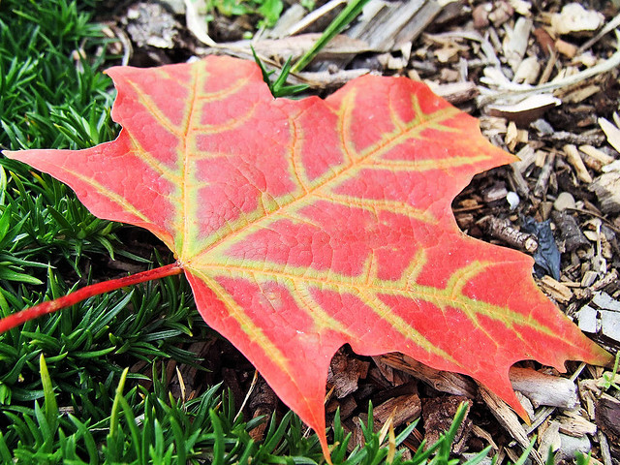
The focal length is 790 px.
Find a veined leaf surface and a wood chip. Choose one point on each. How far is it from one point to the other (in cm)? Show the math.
Veined leaf surface: pixel (320, 226), depth ~ 14.1 cm
Wood chip: pixel (432, 375), depth ~ 14.9 cm
Difference across the image ~ 3.5 cm
Depth difference = 14.9 - 14.1 = 0.8 cm
Straight-line distance = sqrt(difference across the image**2 + depth difference**2) = sqrt(3.5**2 + 0.8**2) = 3.6 cm
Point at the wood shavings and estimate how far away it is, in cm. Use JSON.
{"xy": [525, 108], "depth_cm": 17.8}
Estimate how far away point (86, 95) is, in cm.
17.9
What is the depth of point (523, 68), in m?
0.19
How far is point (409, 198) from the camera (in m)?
0.14
